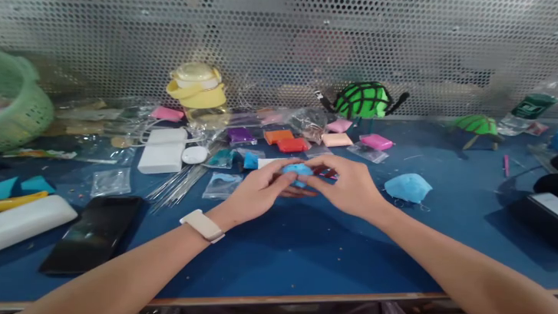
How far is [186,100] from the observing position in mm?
579

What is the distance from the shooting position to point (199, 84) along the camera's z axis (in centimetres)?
56.2

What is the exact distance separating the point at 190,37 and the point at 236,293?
0.756m

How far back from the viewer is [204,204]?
15.97 inches

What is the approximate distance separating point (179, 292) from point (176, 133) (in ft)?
1.406

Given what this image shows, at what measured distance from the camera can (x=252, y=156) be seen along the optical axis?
50.0 cm

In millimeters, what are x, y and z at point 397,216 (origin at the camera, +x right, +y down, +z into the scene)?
(160, 104, 296)

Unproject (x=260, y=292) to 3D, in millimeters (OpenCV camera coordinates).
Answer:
(-25, 223, 261)

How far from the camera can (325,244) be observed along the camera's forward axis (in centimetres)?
32.5

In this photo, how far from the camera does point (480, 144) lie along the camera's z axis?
1.844 ft

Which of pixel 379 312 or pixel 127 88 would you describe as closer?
pixel 379 312

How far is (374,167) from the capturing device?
1.623ft

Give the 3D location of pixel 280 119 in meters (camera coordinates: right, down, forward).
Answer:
(0.005, -0.121, 0.657)

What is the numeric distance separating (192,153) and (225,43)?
0.402 meters

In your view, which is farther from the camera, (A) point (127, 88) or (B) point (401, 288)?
(A) point (127, 88)

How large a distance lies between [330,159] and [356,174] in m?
0.045

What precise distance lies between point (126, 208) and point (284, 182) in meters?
0.273

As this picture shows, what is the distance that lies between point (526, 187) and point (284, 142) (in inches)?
20.09

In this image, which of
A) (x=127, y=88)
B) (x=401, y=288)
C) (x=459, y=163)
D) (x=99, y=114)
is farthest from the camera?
(x=127, y=88)

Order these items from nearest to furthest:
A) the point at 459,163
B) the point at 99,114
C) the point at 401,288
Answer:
the point at 401,288 < the point at 459,163 < the point at 99,114

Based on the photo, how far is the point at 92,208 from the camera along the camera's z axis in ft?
1.296

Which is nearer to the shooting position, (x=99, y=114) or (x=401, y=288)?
(x=401, y=288)

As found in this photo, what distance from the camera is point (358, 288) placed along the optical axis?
0.263m
